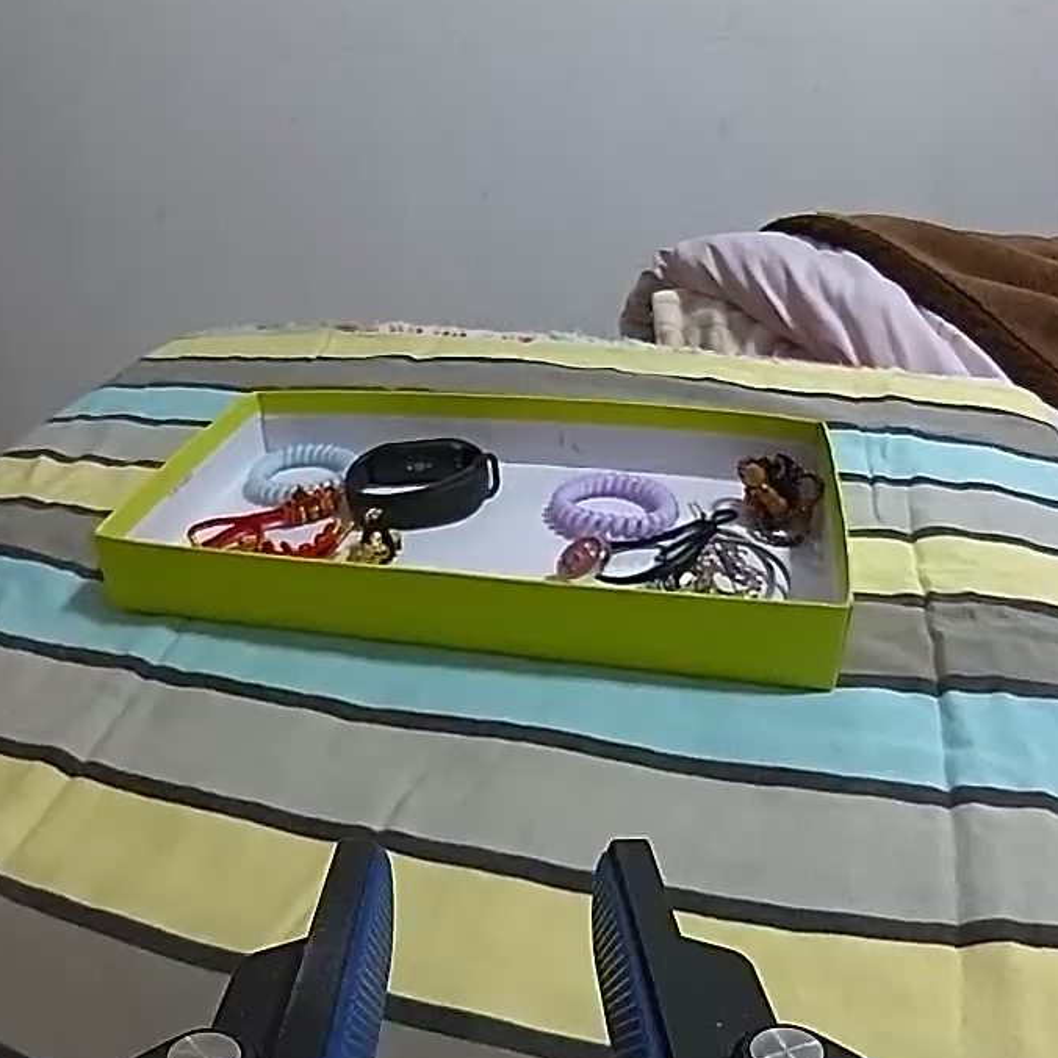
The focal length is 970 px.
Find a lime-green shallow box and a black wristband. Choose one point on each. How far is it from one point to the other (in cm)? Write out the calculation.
Lime-green shallow box: pixel (470, 586), depth ≈ 31.7 cm
Black wristband: pixel (417, 487), depth ≈ 39.8 cm
Offset across the image ≈ 5.0 cm
Depth offset = 39.8 - 31.7 = 8.1 cm
Total distance = sqrt(offset across the image^2 + depth offset^2) = sqrt(5.0^2 + 8.1^2) = 9.5 cm
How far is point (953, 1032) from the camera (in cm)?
20.0
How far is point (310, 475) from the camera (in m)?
0.46
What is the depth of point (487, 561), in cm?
38.1
